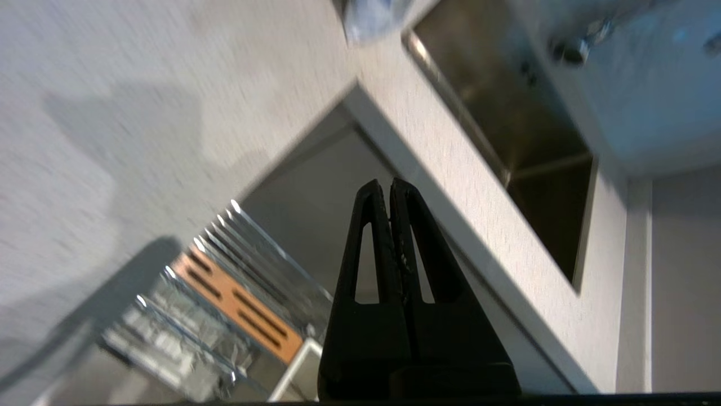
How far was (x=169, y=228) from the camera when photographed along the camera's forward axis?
243 mm

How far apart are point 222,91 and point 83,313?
17.6 centimetres

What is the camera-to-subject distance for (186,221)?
25.1cm

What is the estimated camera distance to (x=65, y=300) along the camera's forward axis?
0.668 ft

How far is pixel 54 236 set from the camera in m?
0.207

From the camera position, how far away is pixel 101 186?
22.4 centimetres

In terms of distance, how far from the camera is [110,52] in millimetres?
239

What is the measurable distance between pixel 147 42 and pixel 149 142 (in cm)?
7.3

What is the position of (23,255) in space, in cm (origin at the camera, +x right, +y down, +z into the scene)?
(-18.2, 2.5, 19.7)

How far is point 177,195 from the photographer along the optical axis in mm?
250

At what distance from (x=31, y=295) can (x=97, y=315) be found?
33 millimetres

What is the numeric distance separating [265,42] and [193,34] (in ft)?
0.192

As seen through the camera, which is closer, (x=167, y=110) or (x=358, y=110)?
(x=167, y=110)

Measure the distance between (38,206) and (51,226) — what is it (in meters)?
0.013

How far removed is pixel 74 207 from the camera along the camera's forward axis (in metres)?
0.214

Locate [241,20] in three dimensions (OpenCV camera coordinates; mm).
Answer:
(-97, -156, 300)

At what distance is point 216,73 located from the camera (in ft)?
0.921

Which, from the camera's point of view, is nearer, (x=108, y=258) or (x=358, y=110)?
(x=108, y=258)

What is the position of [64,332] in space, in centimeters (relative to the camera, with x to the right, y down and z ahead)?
(-16.3, 6.8, 20.1)

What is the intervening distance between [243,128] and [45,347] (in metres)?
0.183

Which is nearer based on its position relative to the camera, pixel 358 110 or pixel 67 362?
pixel 67 362
